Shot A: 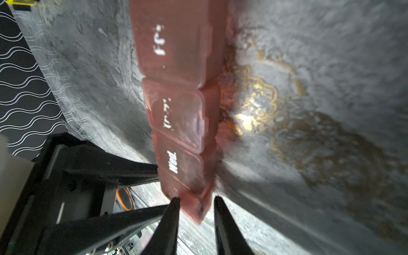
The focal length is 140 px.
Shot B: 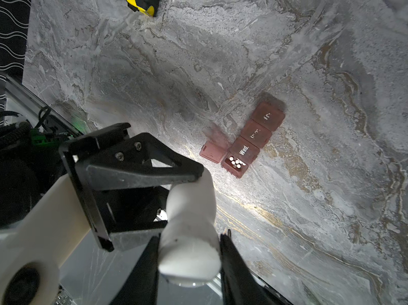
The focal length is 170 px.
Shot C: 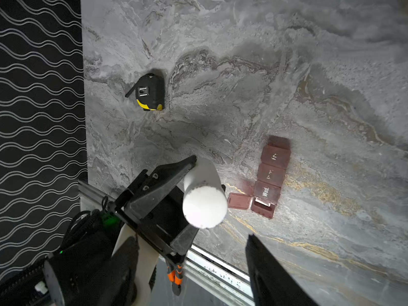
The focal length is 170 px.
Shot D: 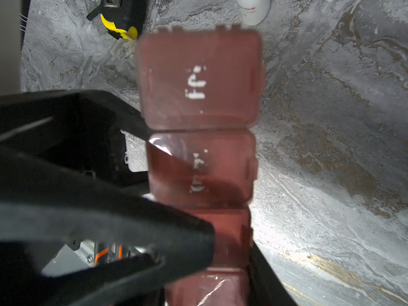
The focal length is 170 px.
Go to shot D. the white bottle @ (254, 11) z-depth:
0.18 m
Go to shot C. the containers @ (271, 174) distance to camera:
0.28 m
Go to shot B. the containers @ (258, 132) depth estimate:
0.26 m
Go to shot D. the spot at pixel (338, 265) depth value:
0.18 m
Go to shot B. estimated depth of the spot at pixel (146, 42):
0.31 m
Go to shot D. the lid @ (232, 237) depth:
0.07 m
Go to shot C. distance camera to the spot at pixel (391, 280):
0.25 m
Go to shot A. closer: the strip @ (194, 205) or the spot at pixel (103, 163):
the strip @ (194, 205)
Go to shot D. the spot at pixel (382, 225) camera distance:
0.17 m
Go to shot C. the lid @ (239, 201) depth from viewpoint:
0.31 m
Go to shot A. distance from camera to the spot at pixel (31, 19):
0.27 m
